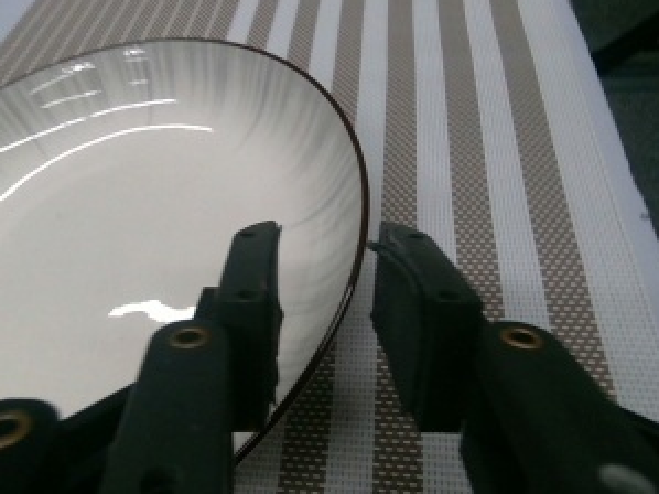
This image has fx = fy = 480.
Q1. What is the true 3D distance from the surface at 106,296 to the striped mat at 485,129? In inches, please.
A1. ~5.6 inches

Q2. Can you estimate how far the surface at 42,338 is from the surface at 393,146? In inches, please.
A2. Roughly 5.3 inches.

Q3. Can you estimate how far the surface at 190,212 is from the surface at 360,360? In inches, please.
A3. Roughly 3.2 inches.

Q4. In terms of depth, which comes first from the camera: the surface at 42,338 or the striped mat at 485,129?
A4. Should be the surface at 42,338.

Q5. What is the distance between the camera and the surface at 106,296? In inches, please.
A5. Approximately 6.0 inches.

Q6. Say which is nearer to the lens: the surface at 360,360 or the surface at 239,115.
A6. Looks like the surface at 360,360.

